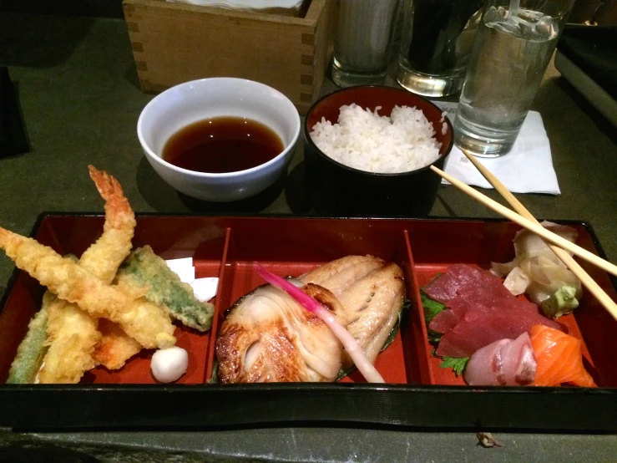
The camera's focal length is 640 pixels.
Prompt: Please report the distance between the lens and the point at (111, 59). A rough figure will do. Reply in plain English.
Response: Maybe 24 inches.

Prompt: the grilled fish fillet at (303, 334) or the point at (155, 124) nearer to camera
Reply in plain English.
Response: Looks like the grilled fish fillet at (303, 334).

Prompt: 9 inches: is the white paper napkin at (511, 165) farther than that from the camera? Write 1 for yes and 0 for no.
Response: 1

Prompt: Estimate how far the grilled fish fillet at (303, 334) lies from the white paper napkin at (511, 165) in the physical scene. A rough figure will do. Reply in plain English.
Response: About 9 inches, straight-line.

